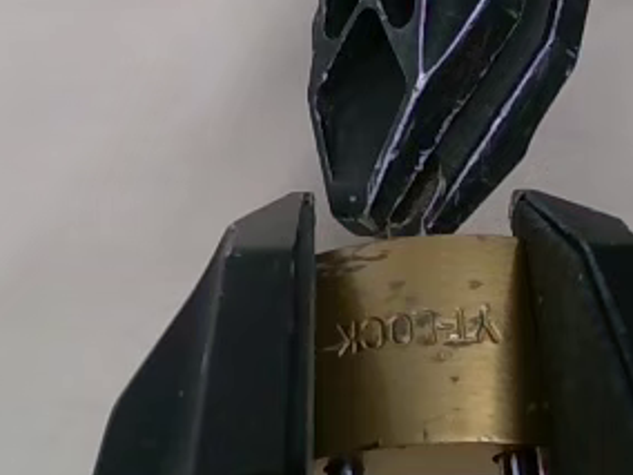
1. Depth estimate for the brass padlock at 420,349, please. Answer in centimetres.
It's 8.6 centimetres away.
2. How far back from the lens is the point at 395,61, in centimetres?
Estimated at 9.7 centimetres.
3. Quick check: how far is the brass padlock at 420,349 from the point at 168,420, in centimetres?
Roughly 2.9 centimetres in a straight line.
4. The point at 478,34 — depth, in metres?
About 0.091 metres.
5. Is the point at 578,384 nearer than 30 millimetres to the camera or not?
no
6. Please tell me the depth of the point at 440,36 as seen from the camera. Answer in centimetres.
The camera is 9.1 centimetres from the point at 440,36.
